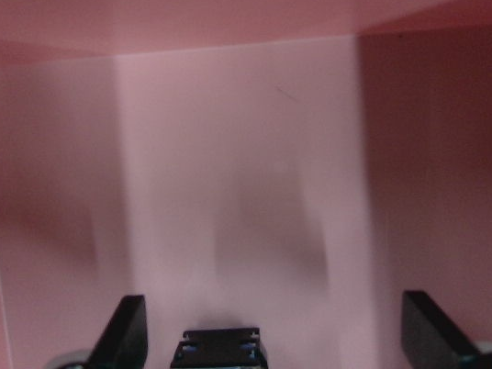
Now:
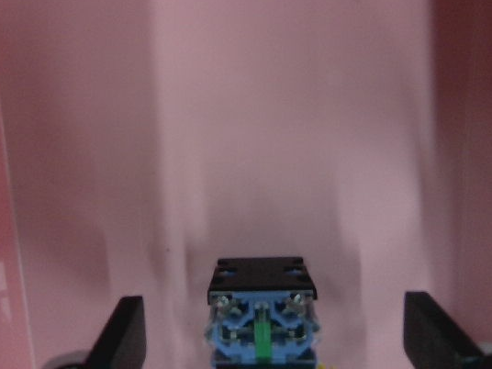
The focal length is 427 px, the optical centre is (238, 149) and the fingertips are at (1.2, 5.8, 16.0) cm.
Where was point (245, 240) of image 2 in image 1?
[207, 315]
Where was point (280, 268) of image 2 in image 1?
[236, 342]
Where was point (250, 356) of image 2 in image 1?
out of view
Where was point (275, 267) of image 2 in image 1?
[232, 342]
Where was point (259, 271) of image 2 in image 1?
[216, 347]
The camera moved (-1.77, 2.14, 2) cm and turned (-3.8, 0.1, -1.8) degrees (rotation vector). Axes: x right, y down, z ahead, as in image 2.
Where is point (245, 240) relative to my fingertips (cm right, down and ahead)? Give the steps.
Same point in image 1: (207, 315)
Lens distortion: small
Without the rotation = (207, 315) rotated by (3.8, -0.1, 1.8) degrees = (202, 282)
Disparity in x = 202 - 245 = -43 px
Pixels from centre = 202 - 238 = -36 px
Depth = (focal length · move right - pixels from centre · move ahead) / disparity = (427 · (-1.77) - (-36) · 2) / (-43) = (-755.79 - (-72)) / (-43) = -683.79 / (-43) = 15.9 cm
Right of the camera = (x - centre x) · depth / focal length = (245 - 238) · 15.9 / 427 = 0.3 cm
Down from the camera = (y - centre y) · depth / focal length = (240 - 149) · 15.9 / 427 = 3.4 cm
Offset = (right, down, depth) - fingertips = (0.3, 3.4, 15.9) - (1.2, 5.8, 16.0) = (-0.9, -2.4, -0.1) cm
Would the fingertips close on that exact spot? no
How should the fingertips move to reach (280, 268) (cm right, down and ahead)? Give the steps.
Same point in image 1: (236, 342)
Lens distortion: small
Without the rotation = (236, 342) rotated by (3.8, -0.1, 1.8) degrees = (230, 309)
Disparity in x = 230 - 280 = -50 px
Pixels from centre = 230 - 238 = -8 px
Depth = (focal length · move right - pixels from centre · move ahead) / disparity = (427 · (-1.77) - (-8) · 2) / (-50) = (-755.79 - (-16)) / (-50) = -739.79 / (-50) = 14.8 cm
Right of the camera = (x - centre x) · depth / focal length = (280 - 238) · 14.8 / 427 = 1.5 cm
Down from the camera = (y - centre y) · depth / focal length = (268 - 149) · 14.8 / 427 = 4.1 cm
Offset = (right, down, depth) - fingertips = (1.5, 4.1, 14.8) - (1.2, 5.8, 16.0) = (0.3, -1.7, -1.2) cm
Would the fingertips close on that exact spot? maybe
